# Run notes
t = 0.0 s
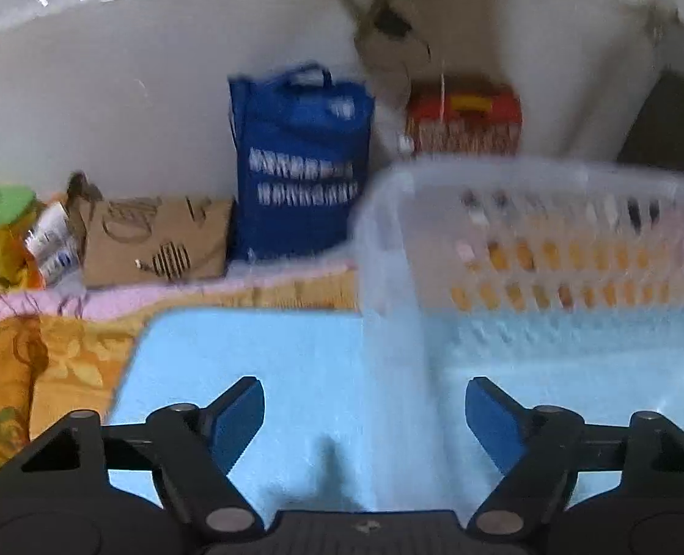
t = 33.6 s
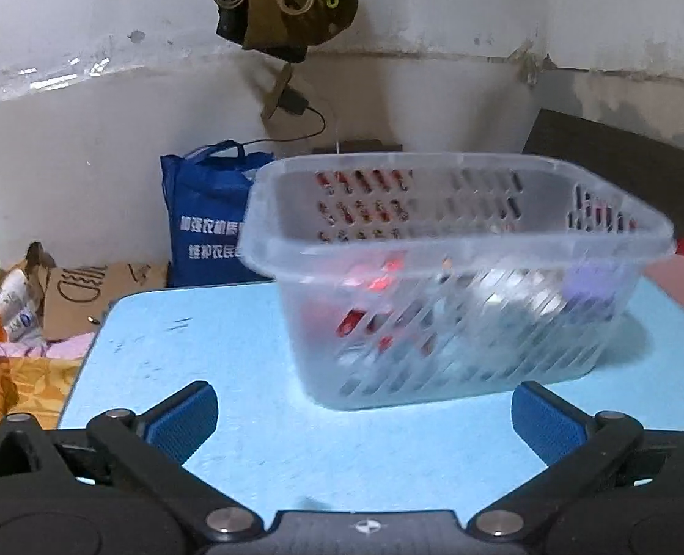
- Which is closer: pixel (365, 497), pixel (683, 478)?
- Should be pixel (683, 478).
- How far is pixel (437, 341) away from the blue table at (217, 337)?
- I get 18.7 cm.
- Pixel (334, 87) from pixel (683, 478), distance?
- Estimated: 112.4 cm.
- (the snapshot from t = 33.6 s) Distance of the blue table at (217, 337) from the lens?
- Around 36.6 cm.
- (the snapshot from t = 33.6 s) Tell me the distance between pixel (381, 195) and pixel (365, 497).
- It's about 24.8 cm.
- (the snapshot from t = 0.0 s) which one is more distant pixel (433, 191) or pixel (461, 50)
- It would be pixel (461, 50).
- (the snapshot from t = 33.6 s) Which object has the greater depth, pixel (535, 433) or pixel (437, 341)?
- pixel (437, 341)
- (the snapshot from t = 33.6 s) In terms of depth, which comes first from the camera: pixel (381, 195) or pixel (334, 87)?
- pixel (381, 195)
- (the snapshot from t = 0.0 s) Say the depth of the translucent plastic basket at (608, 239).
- Looks like 22.6 cm.
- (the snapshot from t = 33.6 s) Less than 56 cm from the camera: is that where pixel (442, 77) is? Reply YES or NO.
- NO
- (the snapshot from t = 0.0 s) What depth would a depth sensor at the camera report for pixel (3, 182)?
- Pixel (3, 182) sits about 77.8 cm away.
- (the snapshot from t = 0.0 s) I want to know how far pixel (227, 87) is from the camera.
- I'd estimate 80.9 cm.
